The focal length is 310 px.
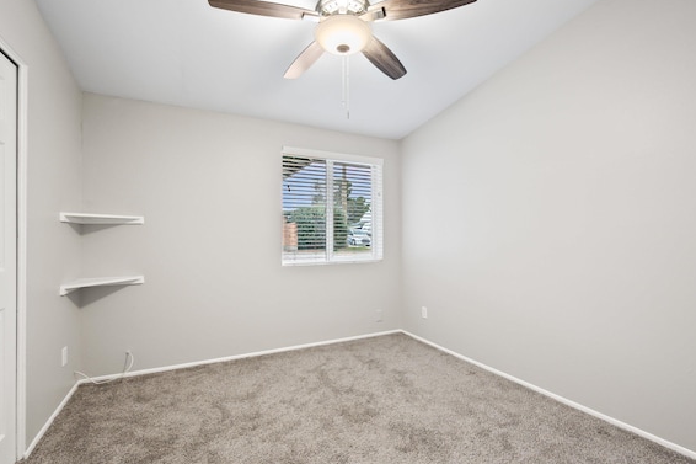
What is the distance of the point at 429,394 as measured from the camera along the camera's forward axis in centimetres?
243

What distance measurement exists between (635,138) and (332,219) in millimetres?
2621

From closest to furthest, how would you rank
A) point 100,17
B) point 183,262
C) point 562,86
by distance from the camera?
point 100,17, point 562,86, point 183,262

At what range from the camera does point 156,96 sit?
9.24 ft

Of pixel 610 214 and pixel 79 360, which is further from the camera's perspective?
pixel 79 360

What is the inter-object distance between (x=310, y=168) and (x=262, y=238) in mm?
974

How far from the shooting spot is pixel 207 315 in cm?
302

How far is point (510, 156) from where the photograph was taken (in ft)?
9.03

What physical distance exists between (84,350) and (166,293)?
765mm

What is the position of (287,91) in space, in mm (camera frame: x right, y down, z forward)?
(-557, -1259, 2868)

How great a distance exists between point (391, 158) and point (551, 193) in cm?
205

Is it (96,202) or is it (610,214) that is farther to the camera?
(96,202)

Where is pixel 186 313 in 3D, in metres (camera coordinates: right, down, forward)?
(-1.56, 0.78, 2.94)

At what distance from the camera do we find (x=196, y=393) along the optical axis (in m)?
2.42

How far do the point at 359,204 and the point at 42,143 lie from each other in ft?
9.37

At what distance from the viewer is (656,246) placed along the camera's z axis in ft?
6.21

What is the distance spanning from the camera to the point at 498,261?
9.32 ft

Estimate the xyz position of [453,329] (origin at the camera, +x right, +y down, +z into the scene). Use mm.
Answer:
(1097, 1027, 3293)

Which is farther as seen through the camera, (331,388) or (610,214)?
(331,388)

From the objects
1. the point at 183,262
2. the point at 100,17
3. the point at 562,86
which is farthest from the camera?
the point at 183,262

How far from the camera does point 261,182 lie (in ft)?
10.9

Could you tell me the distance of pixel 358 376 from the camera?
2.76 metres

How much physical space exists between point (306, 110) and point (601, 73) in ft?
7.73
